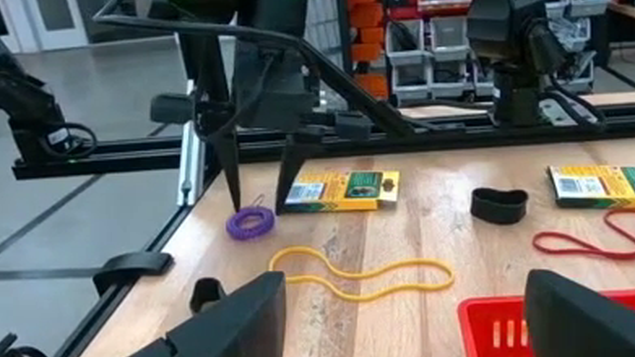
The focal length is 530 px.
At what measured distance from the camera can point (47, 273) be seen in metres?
2.17

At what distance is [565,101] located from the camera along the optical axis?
61.9cm

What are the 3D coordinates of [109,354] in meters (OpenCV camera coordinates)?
(-0.139, 0.118, 0.355)

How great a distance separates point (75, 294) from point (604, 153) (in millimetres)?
1933

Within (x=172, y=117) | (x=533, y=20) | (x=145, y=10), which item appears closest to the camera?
(x=145, y=10)

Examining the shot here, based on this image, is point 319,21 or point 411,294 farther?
point 319,21

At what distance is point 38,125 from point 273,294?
27.25 inches

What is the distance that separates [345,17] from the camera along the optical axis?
2574mm

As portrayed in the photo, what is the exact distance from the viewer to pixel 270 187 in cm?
58.3

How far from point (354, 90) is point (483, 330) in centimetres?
39.0

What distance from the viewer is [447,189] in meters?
0.52

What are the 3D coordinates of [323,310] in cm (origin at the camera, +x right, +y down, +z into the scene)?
(0.5, 9.3, 36.7)

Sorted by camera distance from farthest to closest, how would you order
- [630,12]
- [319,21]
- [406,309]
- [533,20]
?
[319,21]
[630,12]
[533,20]
[406,309]

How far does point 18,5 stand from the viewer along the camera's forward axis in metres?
4.96

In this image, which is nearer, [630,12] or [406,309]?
[406,309]

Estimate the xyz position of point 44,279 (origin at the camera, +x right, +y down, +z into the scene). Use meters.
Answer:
(-1.071, 0.401, 2.117)

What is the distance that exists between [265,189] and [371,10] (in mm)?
2177

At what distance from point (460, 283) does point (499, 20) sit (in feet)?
1.02

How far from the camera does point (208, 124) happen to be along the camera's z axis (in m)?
0.44

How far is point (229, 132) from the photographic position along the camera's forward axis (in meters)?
0.44

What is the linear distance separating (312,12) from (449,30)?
2.404 ft

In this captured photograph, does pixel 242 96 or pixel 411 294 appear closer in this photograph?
pixel 411 294

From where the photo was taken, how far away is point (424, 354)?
0.31 m
